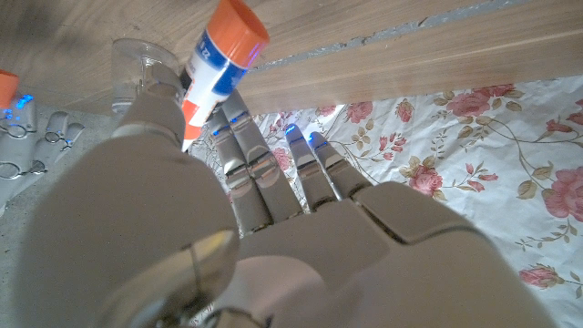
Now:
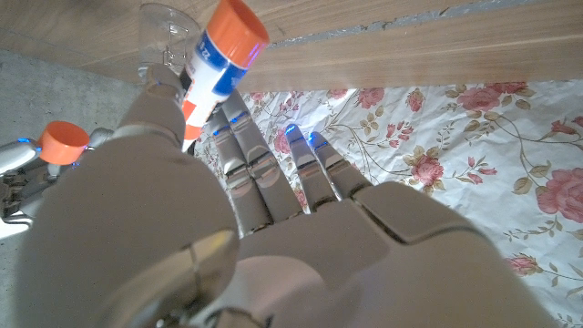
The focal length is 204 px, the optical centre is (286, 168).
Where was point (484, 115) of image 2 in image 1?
[475, 120]
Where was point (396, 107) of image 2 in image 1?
[386, 119]
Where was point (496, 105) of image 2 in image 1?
[487, 109]
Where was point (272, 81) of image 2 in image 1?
[261, 104]
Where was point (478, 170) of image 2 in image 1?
[478, 177]
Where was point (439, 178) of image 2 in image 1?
[439, 188]
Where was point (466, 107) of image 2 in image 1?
[457, 114]
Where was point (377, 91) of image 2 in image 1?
[365, 105]
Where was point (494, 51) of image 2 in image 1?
[478, 57]
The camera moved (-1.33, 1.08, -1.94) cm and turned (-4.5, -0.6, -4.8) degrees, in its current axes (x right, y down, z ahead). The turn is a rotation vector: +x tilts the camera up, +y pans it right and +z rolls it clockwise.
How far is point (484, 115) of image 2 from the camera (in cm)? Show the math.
Same point in image 1: (475, 120)
Lens distortion: small
With the camera's turn undone = (475, 120) rotated by (4.5, 0.6, 4.8) degrees = (487, 119)
Parallax in y = 119 - 115 = 4 px, too small to triangulate
Estimated depth: about 39.0 cm
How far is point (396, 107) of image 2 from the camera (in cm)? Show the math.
Same point in image 1: (386, 119)
Lens distortion: small
With the camera's turn undone = (386, 119) rotated by (4.5, 0.6, 4.8) degrees = (395, 110)
Parallax in y = 110 - 107 = 3 px, too small to triangulate
Estimated depth: about 47.5 cm
